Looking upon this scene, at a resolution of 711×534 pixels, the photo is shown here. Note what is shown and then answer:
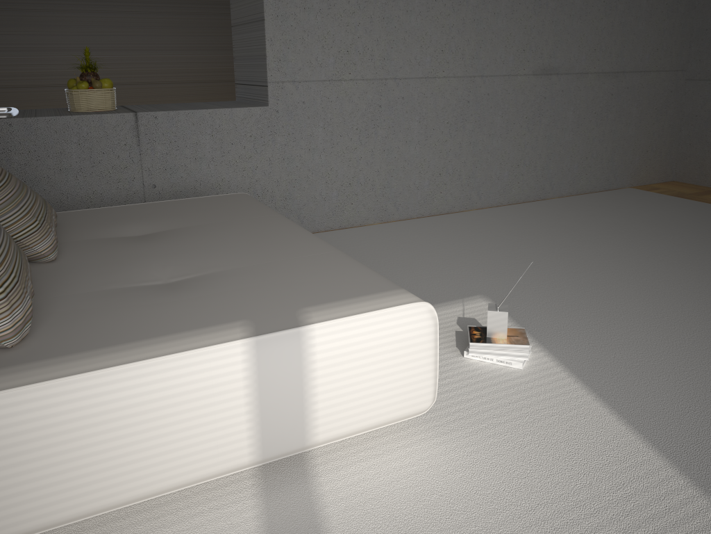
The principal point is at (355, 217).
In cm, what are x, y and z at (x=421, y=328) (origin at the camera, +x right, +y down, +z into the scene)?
(23, 38, 209)

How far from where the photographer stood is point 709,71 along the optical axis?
627cm

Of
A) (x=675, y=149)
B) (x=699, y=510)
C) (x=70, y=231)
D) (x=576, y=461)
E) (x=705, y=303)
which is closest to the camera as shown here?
(x=699, y=510)

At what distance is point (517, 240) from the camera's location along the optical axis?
15.2 feet

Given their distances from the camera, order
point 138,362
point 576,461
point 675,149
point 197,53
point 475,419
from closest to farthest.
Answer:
point 138,362
point 576,461
point 475,419
point 675,149
point 197,53

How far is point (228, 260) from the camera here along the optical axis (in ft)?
8.47

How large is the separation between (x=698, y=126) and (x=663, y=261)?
3.07 metres

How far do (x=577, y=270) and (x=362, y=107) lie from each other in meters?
2.05

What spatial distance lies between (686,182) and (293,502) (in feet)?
20.3

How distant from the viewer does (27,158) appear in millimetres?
3900

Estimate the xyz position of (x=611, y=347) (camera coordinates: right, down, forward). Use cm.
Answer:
(120, 61, 289)

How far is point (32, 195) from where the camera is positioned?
2.82 meters

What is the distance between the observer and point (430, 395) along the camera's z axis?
7.14ft

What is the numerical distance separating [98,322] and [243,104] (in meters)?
3.05

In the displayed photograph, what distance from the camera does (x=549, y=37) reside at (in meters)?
5.58

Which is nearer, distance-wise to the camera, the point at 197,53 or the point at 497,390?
the point at 497,390

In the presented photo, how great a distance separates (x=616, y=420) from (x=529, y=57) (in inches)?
155

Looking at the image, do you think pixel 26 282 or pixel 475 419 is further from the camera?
pixel 475 419

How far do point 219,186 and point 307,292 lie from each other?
249cm

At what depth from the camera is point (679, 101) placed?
6552mm

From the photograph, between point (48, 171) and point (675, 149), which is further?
point (675, 149)

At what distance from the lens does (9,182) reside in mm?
2683

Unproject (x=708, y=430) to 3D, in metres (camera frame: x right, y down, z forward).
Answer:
(1.29, 0.77, 2.24)
